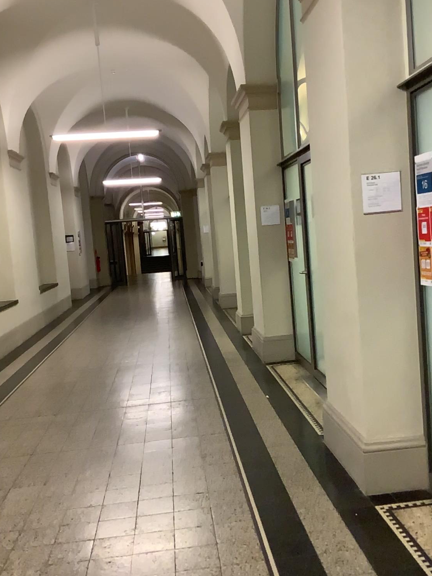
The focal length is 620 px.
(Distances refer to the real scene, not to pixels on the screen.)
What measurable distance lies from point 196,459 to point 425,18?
2939 millimetres

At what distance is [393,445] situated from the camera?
3.38m

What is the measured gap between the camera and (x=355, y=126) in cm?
324

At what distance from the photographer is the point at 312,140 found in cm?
376

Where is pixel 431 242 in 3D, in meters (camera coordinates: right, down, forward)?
(1.13, -0.24, 3.20)

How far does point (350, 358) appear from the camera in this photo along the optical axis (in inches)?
134

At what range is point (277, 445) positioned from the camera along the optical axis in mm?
4158

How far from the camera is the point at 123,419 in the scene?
4.94 metres

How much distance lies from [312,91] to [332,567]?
2545 millimetres

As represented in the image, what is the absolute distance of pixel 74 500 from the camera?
3.55 meters

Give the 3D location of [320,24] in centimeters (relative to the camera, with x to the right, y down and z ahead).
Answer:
(58, -144, 334)

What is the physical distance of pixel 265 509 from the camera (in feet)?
10.7

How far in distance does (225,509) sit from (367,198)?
1816 millimetres

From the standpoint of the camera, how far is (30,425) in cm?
500

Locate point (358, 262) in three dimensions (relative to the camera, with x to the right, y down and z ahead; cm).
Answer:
(76, -14, 328)
